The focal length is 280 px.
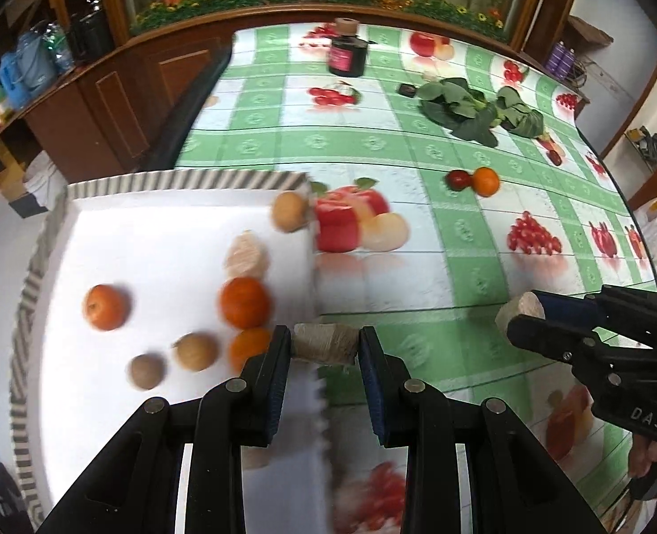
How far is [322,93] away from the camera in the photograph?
30.6 cm

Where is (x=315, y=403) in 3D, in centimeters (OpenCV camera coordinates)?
(-0.7, 7.4, 13.7)

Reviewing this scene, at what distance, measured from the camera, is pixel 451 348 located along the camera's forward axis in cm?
17.6

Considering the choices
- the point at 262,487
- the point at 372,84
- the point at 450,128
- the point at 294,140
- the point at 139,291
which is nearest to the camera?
the point at 262,487

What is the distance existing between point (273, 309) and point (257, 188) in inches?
3.50

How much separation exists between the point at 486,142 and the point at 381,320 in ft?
0.94

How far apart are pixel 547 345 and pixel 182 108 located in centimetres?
42.2

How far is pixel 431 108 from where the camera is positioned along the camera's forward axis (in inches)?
11.42

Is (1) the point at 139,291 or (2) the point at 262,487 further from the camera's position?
(1) the point at 139,291

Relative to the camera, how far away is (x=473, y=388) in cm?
16.2

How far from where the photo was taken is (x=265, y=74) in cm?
32.9

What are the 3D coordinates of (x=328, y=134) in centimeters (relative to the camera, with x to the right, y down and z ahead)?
(0.0, -13.9, 26.3)

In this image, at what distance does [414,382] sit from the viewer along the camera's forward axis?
8.0cm

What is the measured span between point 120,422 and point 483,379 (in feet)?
0.83

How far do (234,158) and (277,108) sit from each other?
99mm

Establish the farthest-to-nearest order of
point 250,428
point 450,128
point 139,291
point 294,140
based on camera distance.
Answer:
point 450,128 > point 294,140 > point 139,291 > point 250,428

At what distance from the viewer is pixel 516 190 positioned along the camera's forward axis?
0.26 m

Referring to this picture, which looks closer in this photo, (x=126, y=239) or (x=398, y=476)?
(x=398, y=476)

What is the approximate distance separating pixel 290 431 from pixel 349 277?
0.11 metres

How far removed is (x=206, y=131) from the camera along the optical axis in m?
0.26

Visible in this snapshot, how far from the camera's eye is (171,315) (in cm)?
16.0

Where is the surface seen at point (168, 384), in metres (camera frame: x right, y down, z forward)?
(-0.100, 0.073, 0.140)
